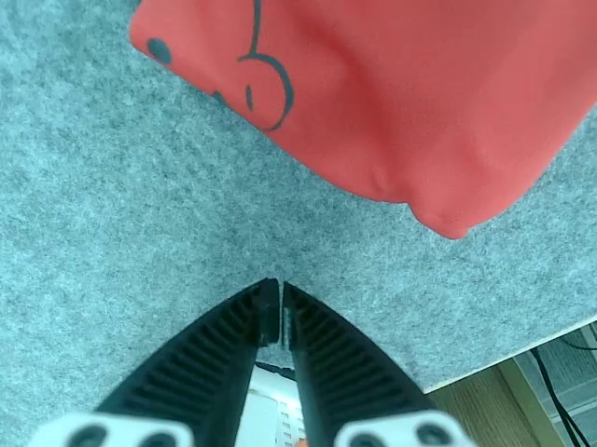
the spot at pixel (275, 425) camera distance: 254 mm
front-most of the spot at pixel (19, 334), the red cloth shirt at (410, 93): The red cloth shirt at (410, 93)
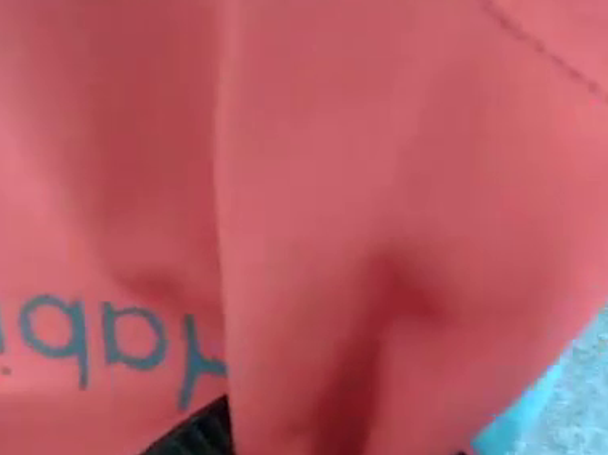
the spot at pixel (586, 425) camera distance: 186 mm
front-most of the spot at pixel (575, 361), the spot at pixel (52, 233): The spot at pixel (52, 233)
